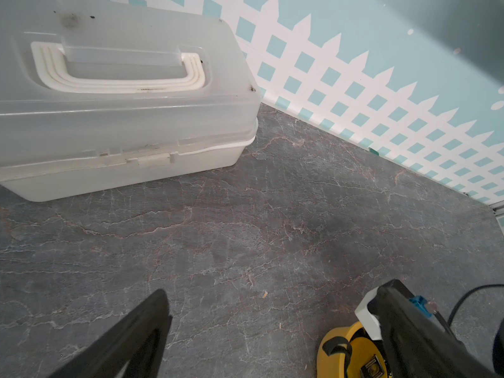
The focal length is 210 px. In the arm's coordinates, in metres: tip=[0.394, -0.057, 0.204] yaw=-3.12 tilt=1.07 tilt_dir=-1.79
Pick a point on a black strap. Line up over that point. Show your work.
Black strap: pixel (332, 347)
Going straight down, the gripper lands at: (207, 315)
Gap right in the picture ≈ 0.131 m
Gap up in the picture ≈ -0.029 m
Picture right, in the arm's axes = (cos(yaw), sin(yaw)) = (cos(-3.12), sin(-3.12)) = (-1.000, -0.022)
Picture up, in the arm's axes = (-sin(yaw), cos(yaw)) = (0.022, -1.000)
Move = gap right * picture right + gap up * picture up = 0.131 * (-1.000, -0.022) + (-0.029) * (0.022, -1.000) = (-0.132, 0.026) m
Target = tip + move = (0.394, -0.057) + (-0.132, 0.026) = (0.262, -0.031) m
Distance to move = sqrt((-0.132)^2 + 0.026^2) = 0.135 m
Lined up already (within 0.02 m)? 0.135 >= 0.02, so no
